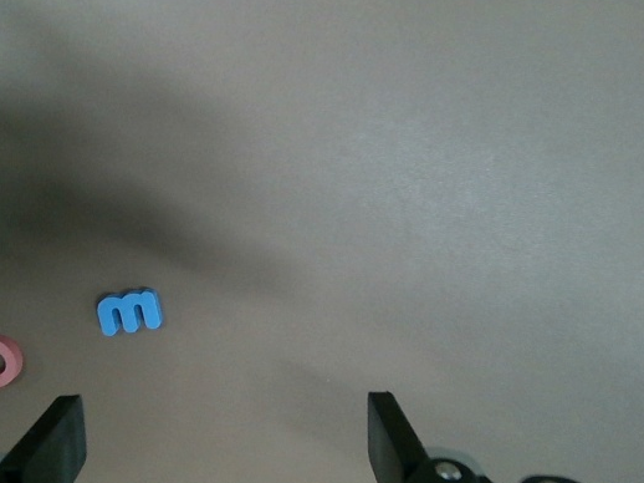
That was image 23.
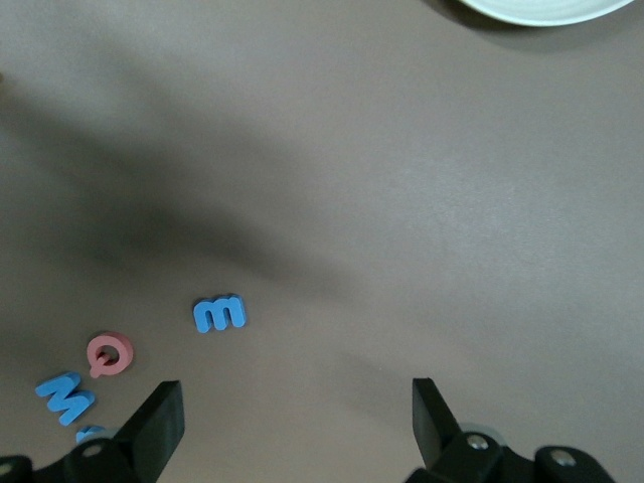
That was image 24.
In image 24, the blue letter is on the left.
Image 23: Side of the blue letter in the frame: left.
